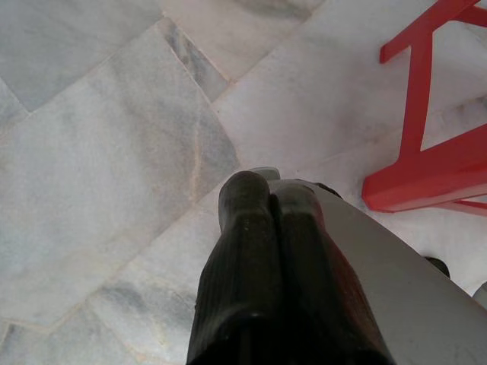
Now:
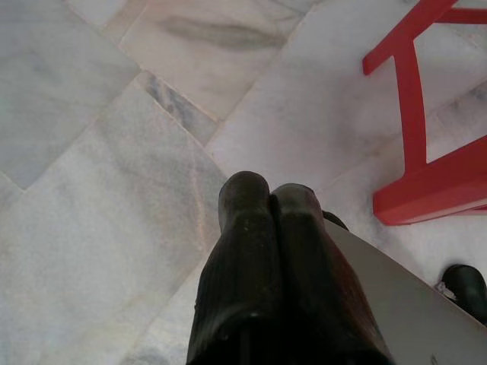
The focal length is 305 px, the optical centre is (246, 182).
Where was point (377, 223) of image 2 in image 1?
[363, 206]
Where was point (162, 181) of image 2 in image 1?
[165, 128]
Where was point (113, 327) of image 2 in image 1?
[95, 256]
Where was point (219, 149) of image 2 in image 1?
[225, 108]
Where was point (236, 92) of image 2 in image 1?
[252, 56]
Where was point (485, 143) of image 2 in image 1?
[477, 134]
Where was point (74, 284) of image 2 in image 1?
[64, 209]
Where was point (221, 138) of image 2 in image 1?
[229, 98]
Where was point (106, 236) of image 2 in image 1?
[102, 171]
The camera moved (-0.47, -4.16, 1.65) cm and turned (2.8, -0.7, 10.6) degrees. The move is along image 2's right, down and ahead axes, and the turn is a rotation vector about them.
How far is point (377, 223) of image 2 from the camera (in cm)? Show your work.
Same point in image 1: (363, 206)
Lens distortion: small
With the camera's turn undone = (363, 206) rotated by (-2.8, 0.7, -10.6) degrees = (371, 199)
Parallax in y = 199 - 223 = -24 px
Pixels from centre = 199 - 182 = 17 px
Depth = (focal length * move down - pixels from centre * move ahead) / parallax = (305 * (-4.16) - 17 * 1.65) / (-24) = (-1268.8 - 28.05) / (-24) = -1296.85 / (-24) = 54.0 cm
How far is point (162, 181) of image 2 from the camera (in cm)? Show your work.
Same point in image 1: (165, 128)
Lens distortion: small
With the camera's turn undone = (165, 128) rotated by (-2.8, 0.7, -10.6) degrees = (162, 159)
Parallax in y = 159 - 181 = -22 px
Pixels from centre = 159 - 182 = -23 px
Depth = (focal length * move down - pixels from centre * move ahead) / parallax = (305 * (-4.16) - (-23) * 1.65) / (-22) = (-1268.8 - (-37.95)) / (-22) = -1230.85 / (-22) = 55.9 cm
